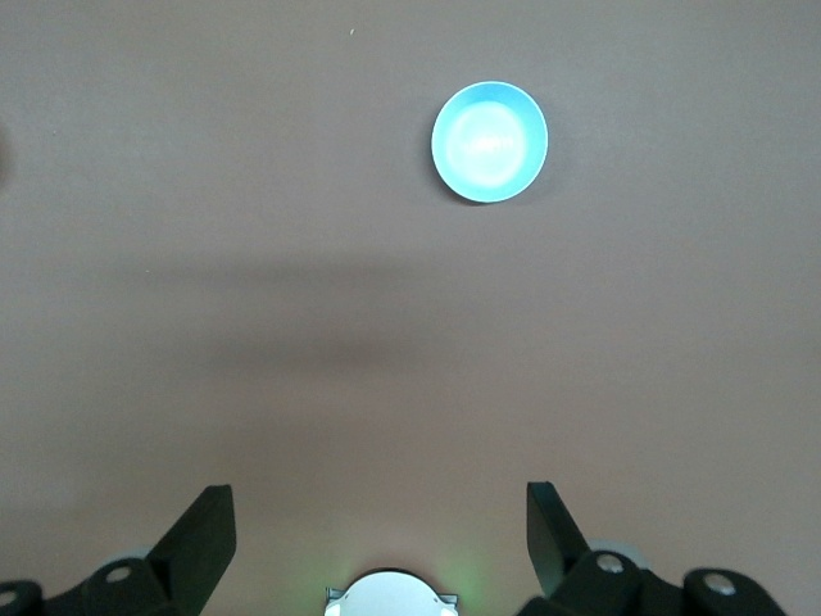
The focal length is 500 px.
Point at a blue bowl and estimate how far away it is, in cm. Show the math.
Position in the image: (489, 144)
Edge pixels: (489, 81), (489, 202)
Span in pixels = 202 − 81 = 121 px
True span ≈ 12.4 cm
Depth = focal length × true span / span in pixels = 500 × 12.4 / 121 = 51.2 cm
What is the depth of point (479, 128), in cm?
54.3
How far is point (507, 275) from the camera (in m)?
0.585
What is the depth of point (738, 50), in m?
0.517
